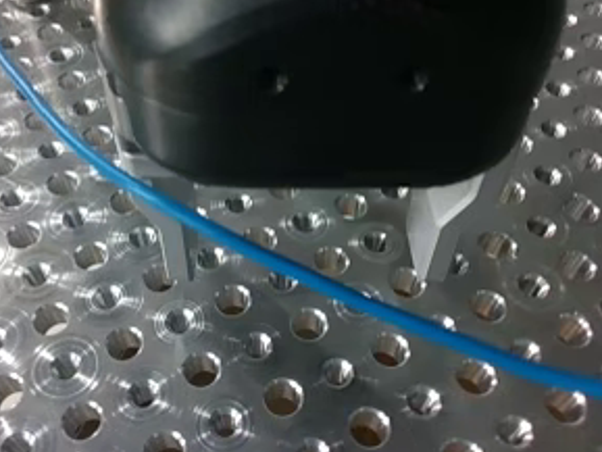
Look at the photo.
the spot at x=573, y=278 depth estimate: 16.9 centimetres.
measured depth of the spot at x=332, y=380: 14.9 centimetres.
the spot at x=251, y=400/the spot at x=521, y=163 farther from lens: The spot at x=521, y=163.
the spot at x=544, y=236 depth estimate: 17.6 centimetres.
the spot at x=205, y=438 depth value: 13.8 centimetres.
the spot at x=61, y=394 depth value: 14.2 centimetres.
